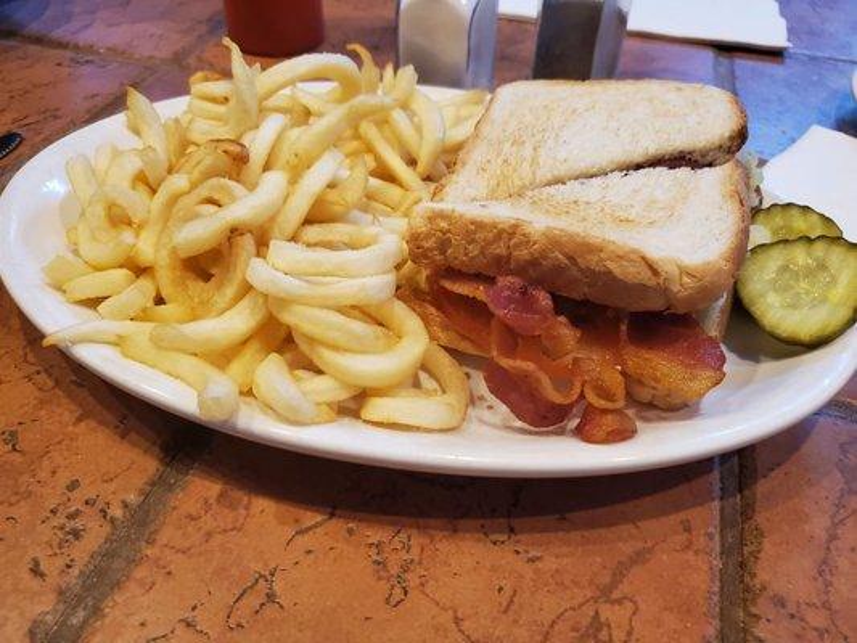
### Depth estimate for the dill pickle slice at <791, 224>, please.
[A] 10 centimeters
[B] 4 centimeters
[C] 21 centimeters
[D] 46 centimeters
[D] 46 centimeters

